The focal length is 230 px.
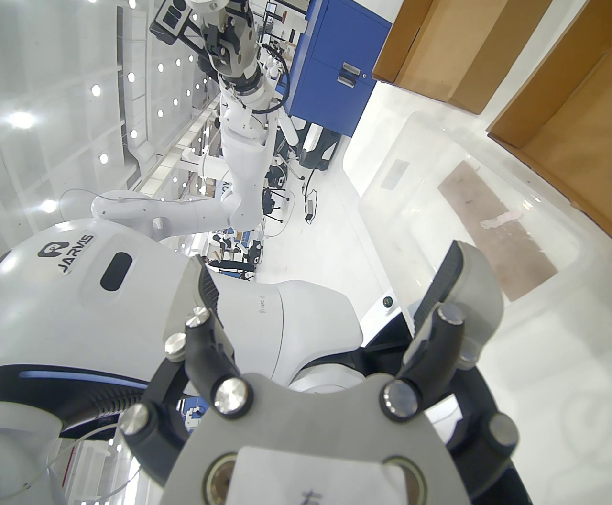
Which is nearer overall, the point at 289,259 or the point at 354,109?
the point at 354,109

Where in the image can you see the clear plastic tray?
(478, 158)

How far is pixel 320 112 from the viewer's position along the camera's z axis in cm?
123.7

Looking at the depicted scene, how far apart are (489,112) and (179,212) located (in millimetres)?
606

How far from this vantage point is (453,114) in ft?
1.29

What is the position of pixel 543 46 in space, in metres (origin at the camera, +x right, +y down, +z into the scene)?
(0.300, -0.253, 0.270)

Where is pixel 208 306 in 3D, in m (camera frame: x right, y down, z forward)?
(-0.043, 0.027, 0.092)

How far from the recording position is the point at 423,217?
419 millimetres

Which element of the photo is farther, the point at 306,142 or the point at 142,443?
the point at 306,142

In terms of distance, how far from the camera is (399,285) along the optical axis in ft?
1.11

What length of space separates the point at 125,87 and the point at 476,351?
19.105ft

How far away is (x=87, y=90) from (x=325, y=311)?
16.249 feet

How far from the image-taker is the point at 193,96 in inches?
229.58

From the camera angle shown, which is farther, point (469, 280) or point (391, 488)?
point (469, 280)

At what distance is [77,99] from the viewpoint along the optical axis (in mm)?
2977

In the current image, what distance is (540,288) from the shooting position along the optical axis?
24.7cm

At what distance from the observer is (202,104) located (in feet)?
19.56

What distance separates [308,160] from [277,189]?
3.970 ft
